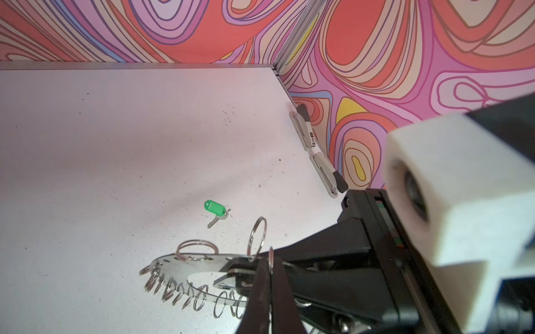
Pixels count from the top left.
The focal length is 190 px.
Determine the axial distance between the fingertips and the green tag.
27.1 cm.
